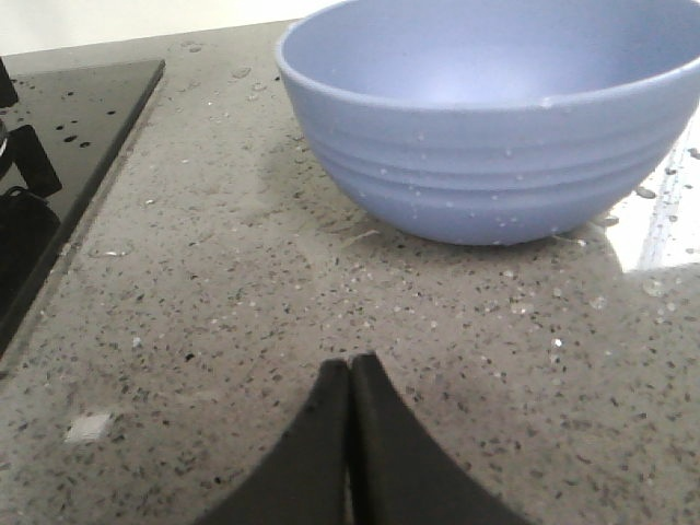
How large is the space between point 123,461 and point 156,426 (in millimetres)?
12

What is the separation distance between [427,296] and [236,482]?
0.289 feet

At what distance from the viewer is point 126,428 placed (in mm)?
157

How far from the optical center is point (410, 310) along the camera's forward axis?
0.186m

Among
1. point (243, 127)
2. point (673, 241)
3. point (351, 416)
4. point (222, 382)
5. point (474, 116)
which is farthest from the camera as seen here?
point (243, 127)

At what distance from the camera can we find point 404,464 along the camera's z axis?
0.074 m

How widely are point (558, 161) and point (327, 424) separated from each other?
97mm

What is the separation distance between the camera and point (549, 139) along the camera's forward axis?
13.7 centimetres

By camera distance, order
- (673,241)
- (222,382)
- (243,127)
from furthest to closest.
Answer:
(243,127)
(673,241)
(222,382)

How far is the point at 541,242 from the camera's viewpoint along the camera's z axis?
210 mm

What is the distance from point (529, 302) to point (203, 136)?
0.220m

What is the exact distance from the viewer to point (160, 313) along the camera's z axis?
0.196 m

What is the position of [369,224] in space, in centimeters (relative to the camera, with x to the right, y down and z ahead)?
(0.6, -1.1, 23.2)

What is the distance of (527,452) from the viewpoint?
0.457 feet

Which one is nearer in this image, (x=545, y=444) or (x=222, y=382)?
(x=545, y=444)

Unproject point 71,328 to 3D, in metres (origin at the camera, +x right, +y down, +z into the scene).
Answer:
(-0.101, 0.028, 0.193)

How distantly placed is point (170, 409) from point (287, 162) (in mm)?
156

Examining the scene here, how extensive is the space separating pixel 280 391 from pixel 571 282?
0.108 metres

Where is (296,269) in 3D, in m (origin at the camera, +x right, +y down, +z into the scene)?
(-0.023, 0.007, 0.211)

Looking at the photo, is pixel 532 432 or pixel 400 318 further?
pixel 400 318

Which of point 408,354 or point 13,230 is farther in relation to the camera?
point 13,230

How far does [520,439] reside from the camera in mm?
142

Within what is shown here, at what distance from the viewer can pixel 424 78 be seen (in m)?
0.267
